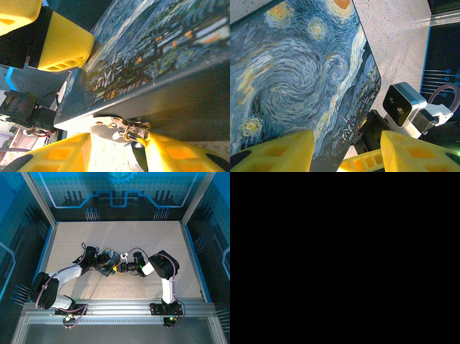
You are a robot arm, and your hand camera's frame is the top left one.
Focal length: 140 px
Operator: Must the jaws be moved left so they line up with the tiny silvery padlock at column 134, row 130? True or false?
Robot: false
